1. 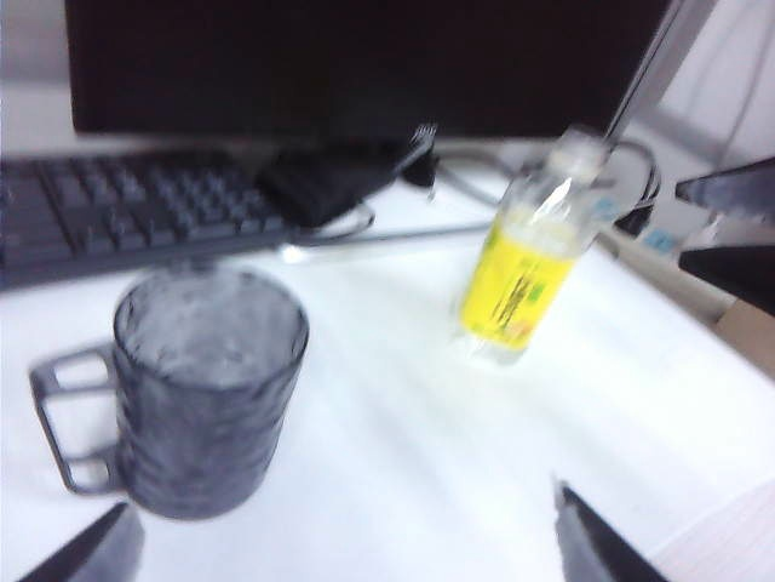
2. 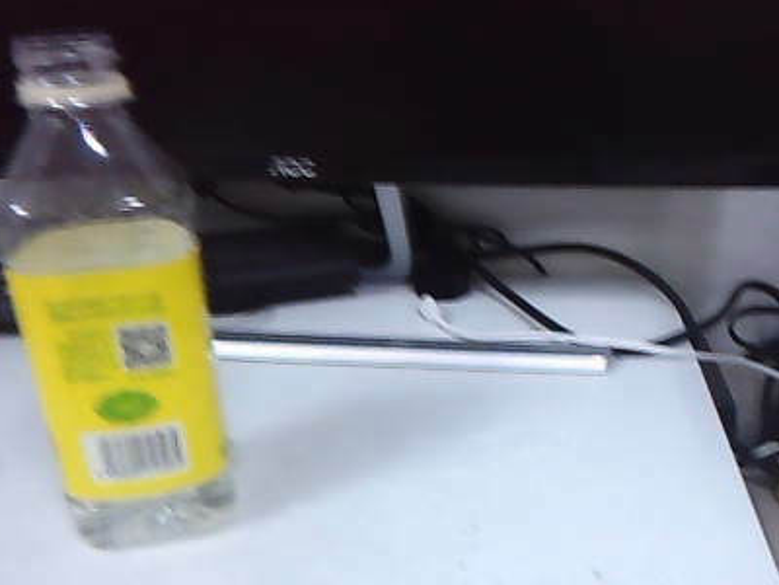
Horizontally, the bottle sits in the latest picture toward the left.
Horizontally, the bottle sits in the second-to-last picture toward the right.
